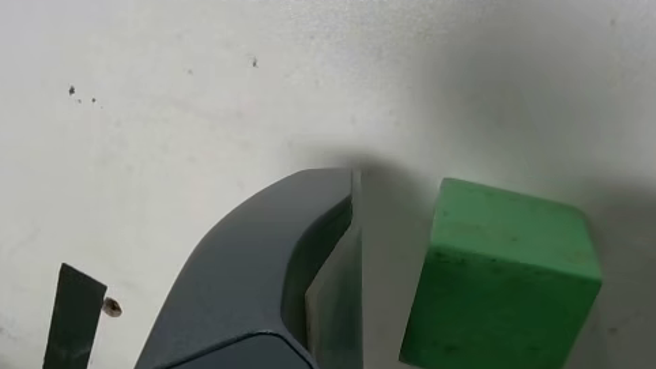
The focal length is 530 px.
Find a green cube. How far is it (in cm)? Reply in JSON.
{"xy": [501, 285], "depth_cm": 11.9}
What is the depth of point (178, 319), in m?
0.079
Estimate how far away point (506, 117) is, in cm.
14.5
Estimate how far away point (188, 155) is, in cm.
17.4
